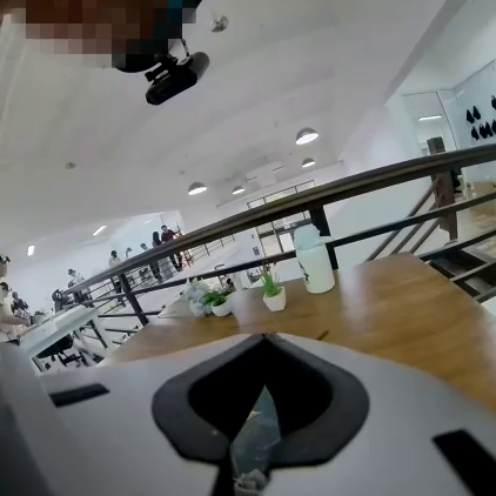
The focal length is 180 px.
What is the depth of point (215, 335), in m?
0.42
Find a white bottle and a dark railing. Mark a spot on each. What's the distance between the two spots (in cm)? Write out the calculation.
White bottle: at (313, 262), depth ~ 44.1 cm
Dark railing: at (410, 174), depth ~ 53.0 cm
Offset across the image ~ 52.9 cm
Depth offset = 53.0 - 44.1 = 8.9 cm
Distance = sqrt(offset across the image**2 + depth offset**2) = sqrt(52.9**2 + 8.9**2) = 53.6 cm
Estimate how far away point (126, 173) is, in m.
3.53
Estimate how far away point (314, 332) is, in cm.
32.9
